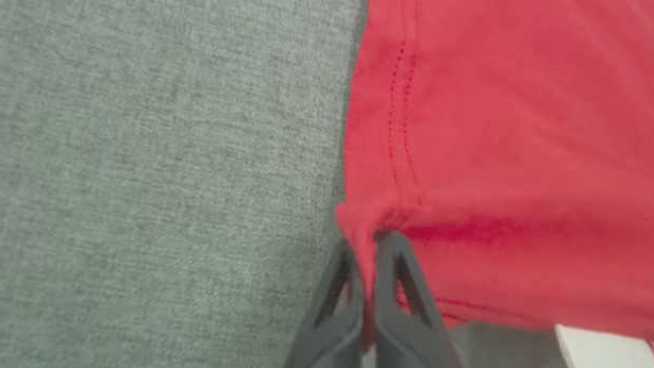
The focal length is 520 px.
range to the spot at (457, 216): 13 cm
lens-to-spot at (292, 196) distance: 13 cm
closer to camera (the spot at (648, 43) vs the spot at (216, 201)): the spot at (216, 201)
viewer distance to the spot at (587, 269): 14 cm
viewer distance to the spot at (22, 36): 13 cm
